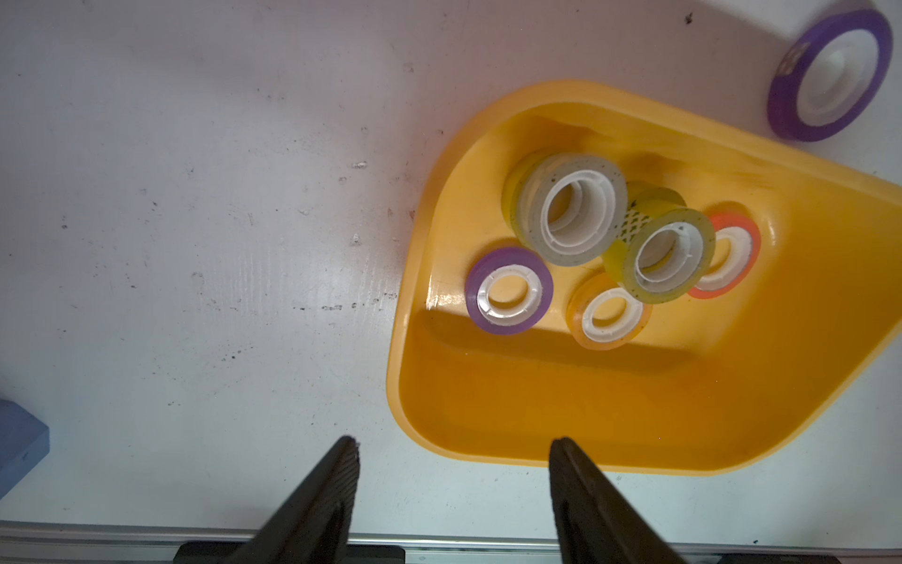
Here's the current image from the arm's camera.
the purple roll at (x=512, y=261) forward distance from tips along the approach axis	10.3 cm.
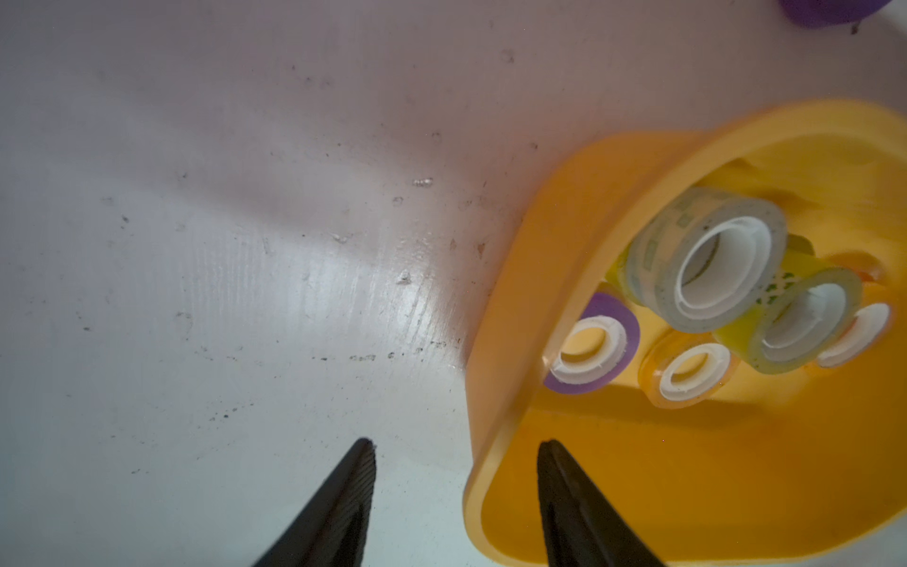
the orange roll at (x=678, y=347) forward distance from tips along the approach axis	7.0 cm.
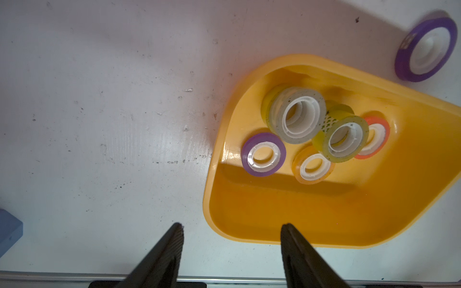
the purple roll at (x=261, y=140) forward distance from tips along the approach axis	10.0 cm.
